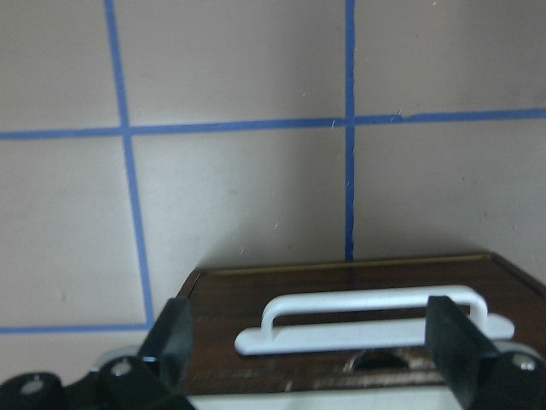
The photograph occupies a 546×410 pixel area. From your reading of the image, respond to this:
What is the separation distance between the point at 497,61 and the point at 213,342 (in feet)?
1.267

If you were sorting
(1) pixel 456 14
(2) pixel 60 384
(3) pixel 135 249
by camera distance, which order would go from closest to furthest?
1. (2) pixel 60 384
2. (1) pixel 456 14
3. (3) pixel 135 249

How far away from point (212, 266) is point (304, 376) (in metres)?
0.221

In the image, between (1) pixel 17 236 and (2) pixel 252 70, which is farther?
(1) pixel 17 236

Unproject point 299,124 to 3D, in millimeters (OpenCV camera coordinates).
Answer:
(20, -84, 423)

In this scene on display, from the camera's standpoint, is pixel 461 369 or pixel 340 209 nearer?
pixel 461 369

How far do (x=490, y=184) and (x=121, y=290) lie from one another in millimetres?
437

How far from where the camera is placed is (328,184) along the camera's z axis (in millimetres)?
438

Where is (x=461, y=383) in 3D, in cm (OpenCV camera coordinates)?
(5.2, 5.2, 11.5)

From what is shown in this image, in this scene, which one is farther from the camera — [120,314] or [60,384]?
[120,314]

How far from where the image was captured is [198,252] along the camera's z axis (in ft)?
1.504

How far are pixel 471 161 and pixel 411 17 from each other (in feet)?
0.535

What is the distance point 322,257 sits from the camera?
459mm

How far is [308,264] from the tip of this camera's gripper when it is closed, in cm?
29.9

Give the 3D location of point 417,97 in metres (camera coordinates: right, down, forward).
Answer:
(0.144, -0.110, 0.416)

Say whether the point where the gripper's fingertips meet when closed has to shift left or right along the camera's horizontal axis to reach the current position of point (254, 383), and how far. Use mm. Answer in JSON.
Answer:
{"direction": "left", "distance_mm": 28}

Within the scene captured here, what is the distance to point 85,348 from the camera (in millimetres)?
491

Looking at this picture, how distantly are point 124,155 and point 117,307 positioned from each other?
0.183m

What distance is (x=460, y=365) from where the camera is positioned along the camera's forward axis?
0.116 m

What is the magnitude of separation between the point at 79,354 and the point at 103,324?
54 millimetres

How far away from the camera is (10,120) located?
426 mm

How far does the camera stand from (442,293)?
0.306 metres

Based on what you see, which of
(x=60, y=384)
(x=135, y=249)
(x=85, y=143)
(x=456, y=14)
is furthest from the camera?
(x=135, y=249)

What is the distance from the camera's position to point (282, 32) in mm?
402

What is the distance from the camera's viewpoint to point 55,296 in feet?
1.557

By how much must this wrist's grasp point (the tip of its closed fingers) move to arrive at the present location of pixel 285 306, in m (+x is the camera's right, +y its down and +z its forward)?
(-0.007, 0.037, 0.138)

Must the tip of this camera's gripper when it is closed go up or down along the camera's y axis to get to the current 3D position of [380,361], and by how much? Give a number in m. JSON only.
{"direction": "down", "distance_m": 0.072}
